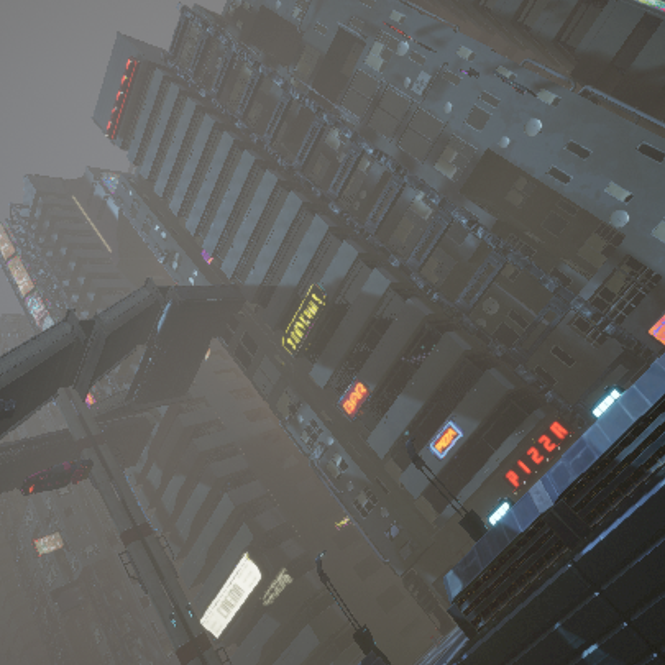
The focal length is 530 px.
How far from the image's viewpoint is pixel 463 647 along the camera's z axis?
64.9 feet

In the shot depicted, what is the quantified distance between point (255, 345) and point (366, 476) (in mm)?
13494

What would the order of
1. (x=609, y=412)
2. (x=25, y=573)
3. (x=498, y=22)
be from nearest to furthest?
(x=609, y=412)
(x=498, y=22)
(x=25, y=573)

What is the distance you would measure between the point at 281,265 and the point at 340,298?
5905 millimetres

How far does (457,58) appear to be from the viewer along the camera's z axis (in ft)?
99.3

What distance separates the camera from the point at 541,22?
28470mm

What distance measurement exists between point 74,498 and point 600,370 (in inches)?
2650

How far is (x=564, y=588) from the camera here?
16.8 meters

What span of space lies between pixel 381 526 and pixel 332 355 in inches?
451

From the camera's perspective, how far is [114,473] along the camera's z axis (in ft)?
143

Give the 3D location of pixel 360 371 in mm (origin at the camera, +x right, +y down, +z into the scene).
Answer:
(1724, 2356, 33316)

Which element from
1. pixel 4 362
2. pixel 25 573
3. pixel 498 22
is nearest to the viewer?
pixel 4 362

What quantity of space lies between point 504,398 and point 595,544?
12.0 meters

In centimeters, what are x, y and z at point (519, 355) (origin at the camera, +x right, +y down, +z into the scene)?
(977, 110, 2781)

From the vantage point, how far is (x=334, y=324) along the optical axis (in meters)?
34.8

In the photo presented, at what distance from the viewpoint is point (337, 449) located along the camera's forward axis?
37.1 metres

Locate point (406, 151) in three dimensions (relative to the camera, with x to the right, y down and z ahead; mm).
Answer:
(4759, -11757, 33172)

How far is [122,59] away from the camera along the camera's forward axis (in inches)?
1914

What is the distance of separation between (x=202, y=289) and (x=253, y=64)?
17676 millimetres

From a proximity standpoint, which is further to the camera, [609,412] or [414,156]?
[414,156]

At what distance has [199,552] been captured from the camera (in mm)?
49618

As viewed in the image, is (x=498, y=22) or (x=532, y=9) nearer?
(x=532, y=9)

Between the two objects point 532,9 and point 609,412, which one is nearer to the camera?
point 609,412
